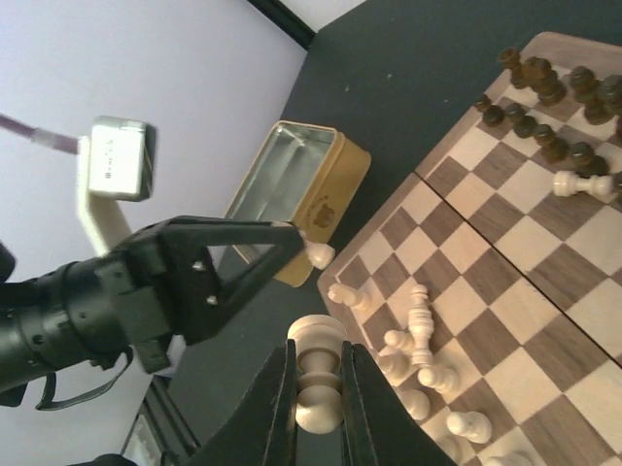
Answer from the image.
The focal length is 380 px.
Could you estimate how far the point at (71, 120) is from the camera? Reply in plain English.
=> Maybe 58.4 centimeters.
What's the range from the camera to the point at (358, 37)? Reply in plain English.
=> It's 58.8 centimeters away.
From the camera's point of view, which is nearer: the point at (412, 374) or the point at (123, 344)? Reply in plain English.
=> The point at (123, 344), I think.
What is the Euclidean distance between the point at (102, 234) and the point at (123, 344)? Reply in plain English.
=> I'd say 6.5 centimeters.
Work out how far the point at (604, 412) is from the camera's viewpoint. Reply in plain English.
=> That's 17.7 centimeters.
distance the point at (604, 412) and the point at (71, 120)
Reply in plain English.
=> Roughly 69.9 centimeters.
